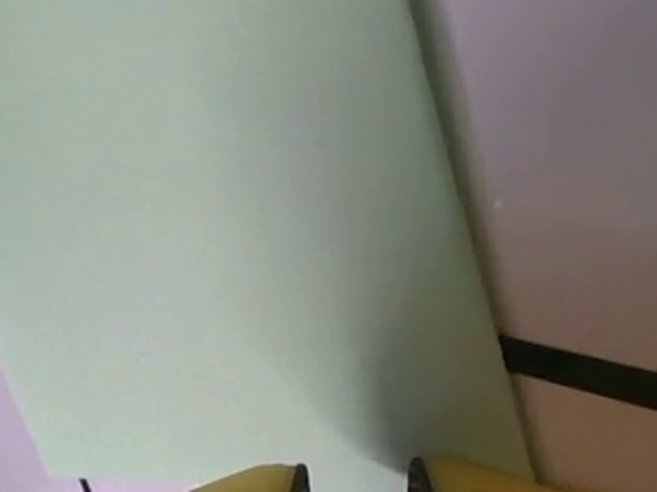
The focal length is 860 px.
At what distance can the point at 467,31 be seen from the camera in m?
0.067

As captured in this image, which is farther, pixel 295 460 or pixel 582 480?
pixel 295 460

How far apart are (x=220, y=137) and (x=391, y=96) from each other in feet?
0.087

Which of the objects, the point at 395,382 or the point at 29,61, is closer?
the point at 395,382

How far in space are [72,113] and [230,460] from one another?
54 millimetres

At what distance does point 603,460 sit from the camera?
78 mm

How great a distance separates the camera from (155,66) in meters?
0.097

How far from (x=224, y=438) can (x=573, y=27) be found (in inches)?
3.33

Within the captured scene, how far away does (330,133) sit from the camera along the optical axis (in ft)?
0.271

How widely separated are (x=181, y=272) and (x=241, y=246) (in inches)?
0.60

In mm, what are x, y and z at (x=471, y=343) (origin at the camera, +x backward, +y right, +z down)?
(-82, 14, 9)

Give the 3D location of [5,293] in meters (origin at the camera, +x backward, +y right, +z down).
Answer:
(-0.159, -0.059, 0.009)

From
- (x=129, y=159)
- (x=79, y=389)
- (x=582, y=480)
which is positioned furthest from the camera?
(x=79, y=389)

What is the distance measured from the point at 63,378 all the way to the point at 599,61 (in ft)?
0.414

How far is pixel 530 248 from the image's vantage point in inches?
2.86

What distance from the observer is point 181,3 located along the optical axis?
8.9cm

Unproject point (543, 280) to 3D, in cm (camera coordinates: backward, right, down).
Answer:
(-7.3, 1.8, 0.3)

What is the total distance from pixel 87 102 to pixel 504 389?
6.4 centimetres

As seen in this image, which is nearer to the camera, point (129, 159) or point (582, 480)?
point (582, 480)

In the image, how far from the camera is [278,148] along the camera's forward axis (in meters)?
0.089

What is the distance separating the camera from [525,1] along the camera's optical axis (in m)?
0.062

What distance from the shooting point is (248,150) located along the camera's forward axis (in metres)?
0.093

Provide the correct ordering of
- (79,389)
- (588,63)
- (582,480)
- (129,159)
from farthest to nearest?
(79,389)
(129,159)
(582,480)
(588,63)
